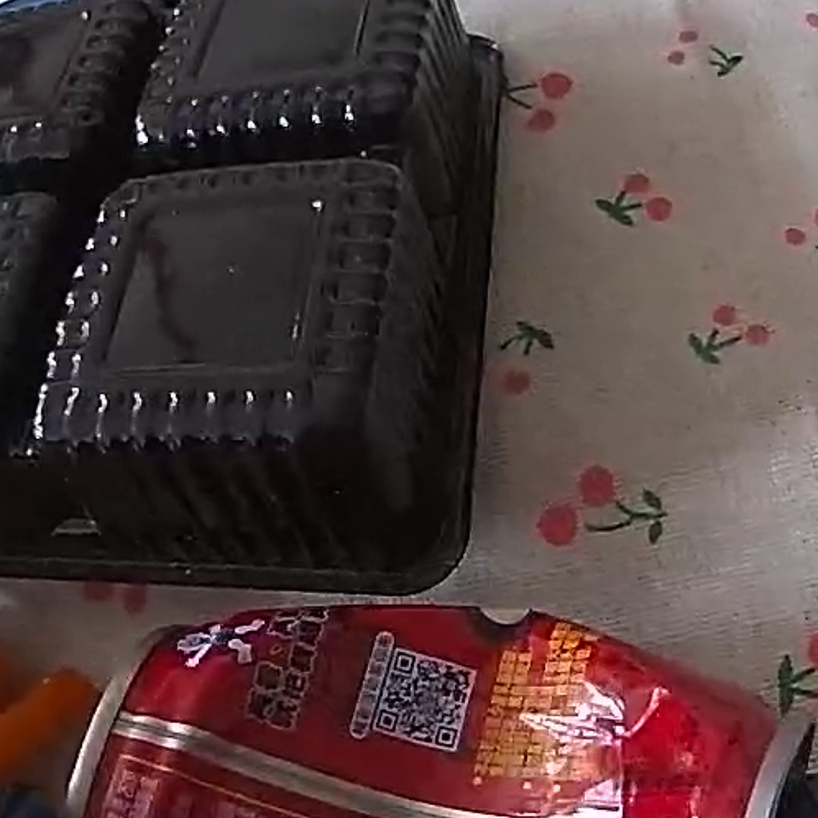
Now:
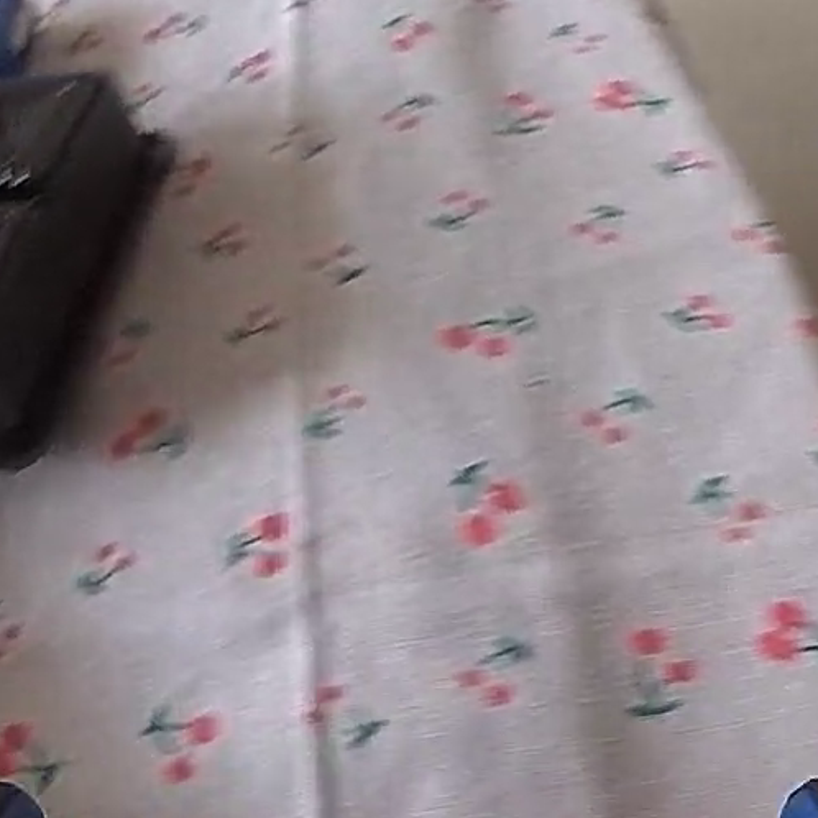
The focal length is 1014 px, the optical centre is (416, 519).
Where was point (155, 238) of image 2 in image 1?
[521, 192]
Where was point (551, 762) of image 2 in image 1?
out of view
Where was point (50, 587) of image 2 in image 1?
hidden
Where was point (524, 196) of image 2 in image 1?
out of view
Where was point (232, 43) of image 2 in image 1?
out of view
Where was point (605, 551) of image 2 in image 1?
out of view
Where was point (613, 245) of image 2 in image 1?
out of view
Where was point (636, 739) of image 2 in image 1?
out of view
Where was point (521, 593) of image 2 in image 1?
out of view
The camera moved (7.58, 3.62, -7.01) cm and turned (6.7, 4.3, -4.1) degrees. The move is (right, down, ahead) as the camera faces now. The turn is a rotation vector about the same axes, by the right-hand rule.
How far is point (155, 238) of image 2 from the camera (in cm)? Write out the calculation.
Match in image 1: (521, 192)
Lens distortion: too large to triangulate
Depth by eye ≈ 24.7 cm
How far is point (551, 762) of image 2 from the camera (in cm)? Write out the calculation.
Match in image 1: out of view, so can't triangulate
Depth by eye ≈ 17.6 cm
